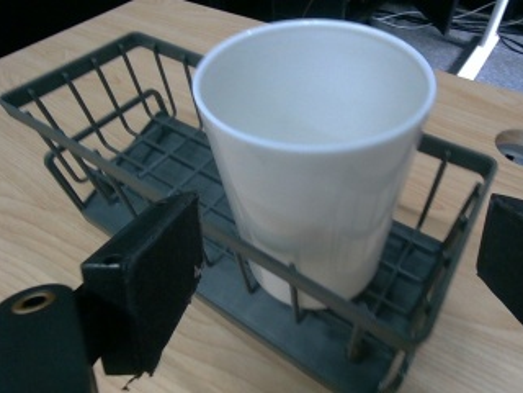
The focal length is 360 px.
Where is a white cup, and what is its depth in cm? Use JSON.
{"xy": [314, 87], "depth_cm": 14.2}
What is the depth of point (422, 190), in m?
0.27
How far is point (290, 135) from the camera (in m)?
0.15
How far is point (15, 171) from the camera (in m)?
0.29
